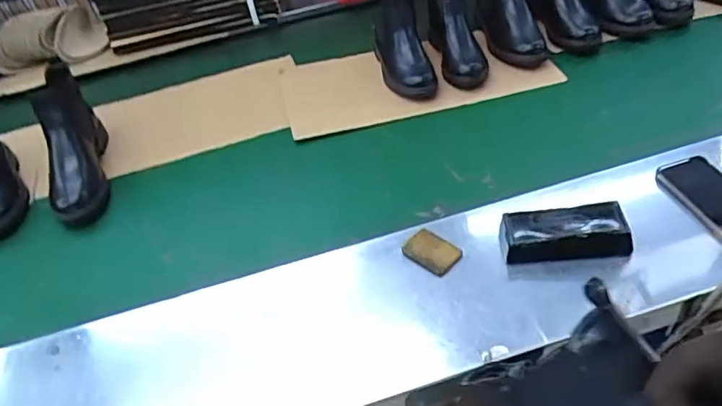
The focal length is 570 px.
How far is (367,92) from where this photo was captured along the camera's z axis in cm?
117.4

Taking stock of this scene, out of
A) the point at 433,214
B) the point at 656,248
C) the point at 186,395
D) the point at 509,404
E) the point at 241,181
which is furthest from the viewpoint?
the point at 656,248

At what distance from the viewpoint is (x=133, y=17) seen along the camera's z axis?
113.1 centimetres

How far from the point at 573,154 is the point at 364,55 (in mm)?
456

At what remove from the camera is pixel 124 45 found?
1166 mm

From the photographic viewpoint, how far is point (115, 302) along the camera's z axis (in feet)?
3.08

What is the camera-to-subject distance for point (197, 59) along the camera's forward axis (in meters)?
1.24

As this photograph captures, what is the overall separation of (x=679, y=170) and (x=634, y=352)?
1.854 ft

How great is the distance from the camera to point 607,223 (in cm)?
70.6

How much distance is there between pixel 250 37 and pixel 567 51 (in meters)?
0.67

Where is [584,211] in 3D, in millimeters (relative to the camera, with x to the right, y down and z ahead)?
(289, 11, 733)

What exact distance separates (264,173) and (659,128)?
737 millimetres

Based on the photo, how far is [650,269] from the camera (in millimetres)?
1397

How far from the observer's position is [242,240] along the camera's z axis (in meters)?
0.98

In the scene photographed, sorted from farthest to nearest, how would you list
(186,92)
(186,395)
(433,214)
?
(186,92) → (433,214) → (186,395)

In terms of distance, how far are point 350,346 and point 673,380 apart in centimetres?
39.1

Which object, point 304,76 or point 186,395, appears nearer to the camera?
point 186,395

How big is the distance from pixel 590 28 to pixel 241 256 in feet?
2.53

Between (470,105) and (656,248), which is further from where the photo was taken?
(656,248)

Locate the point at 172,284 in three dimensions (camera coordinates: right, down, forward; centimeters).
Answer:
(-32.3, 14.0, 96.9)

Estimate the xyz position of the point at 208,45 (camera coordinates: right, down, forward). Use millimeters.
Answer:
(-333, -343, 1237)

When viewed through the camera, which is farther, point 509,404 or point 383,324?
point 383,324

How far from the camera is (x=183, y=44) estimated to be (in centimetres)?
120.8
